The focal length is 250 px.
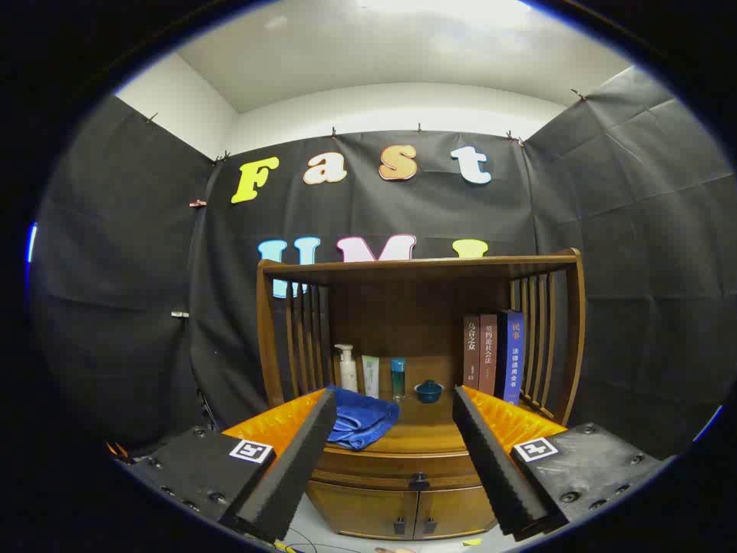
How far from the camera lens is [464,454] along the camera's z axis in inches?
11.88

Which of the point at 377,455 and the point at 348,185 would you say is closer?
the point at 377,455

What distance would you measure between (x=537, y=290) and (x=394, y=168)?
1.06 meters

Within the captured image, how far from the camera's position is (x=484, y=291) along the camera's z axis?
2.180ft

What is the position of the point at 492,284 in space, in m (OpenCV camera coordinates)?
(0.355, 0.024, 0.662)

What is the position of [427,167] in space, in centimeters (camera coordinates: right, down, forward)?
(29.4, -66.6, 119.5)

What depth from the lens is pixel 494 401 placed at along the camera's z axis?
108 millimetres

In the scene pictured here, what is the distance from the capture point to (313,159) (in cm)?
131.2

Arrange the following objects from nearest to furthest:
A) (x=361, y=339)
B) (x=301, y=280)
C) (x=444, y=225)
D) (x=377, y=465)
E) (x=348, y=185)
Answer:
(x=377, y=465)
(x=301, y=280)
(x=361, y=339)
(x=444, y=225)
(x=348, y=185)

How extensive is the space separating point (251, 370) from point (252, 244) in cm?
75.9

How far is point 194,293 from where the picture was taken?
117.7 centimetres

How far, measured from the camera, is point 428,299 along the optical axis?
0.70m

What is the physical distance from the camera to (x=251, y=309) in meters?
1.16

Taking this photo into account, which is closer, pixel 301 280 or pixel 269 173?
pixel 301 280

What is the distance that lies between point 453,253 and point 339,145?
994 millimetres

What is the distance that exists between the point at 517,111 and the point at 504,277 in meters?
1.71

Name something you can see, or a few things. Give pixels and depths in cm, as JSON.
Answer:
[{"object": "countertop", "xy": [430, 434], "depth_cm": 40.4}, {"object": "white pump bottle", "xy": [346, 369], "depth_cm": 62.9}, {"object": "blue-capped bottle", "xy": [398, 378], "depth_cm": 60.0}, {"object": "small dark blue bowl", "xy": [428, 391], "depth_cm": 55.0}, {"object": "drawer", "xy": [413, 463], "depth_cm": 31.3}, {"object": "blue cloth", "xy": [361, 418], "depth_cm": 40.9}]

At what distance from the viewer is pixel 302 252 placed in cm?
118.8
